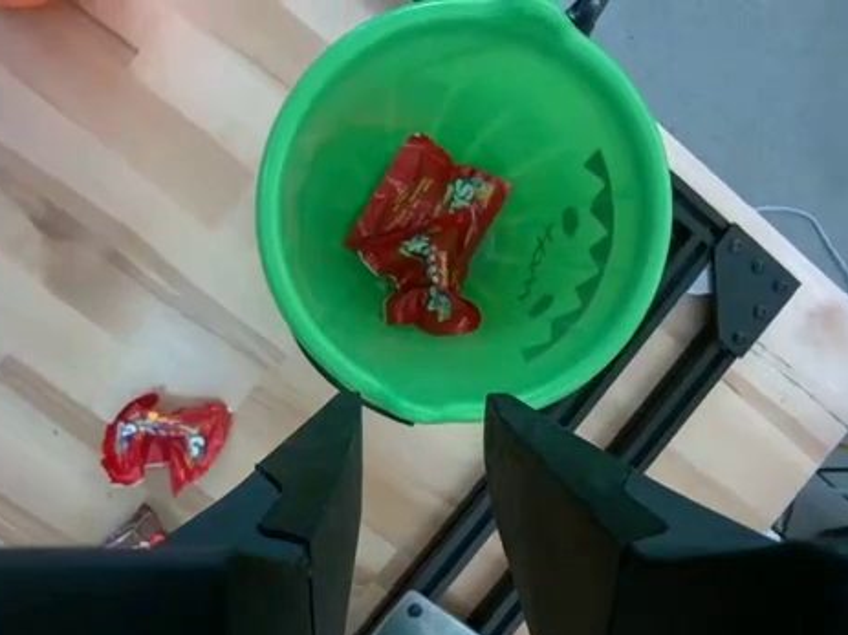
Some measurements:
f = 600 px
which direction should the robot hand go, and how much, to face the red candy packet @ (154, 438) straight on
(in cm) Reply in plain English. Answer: Needs 14.2 centimetres to the left and 12.7 centimetres down to point at the red candy packet @ (154, 438).
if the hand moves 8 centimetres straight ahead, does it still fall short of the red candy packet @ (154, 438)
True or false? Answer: True
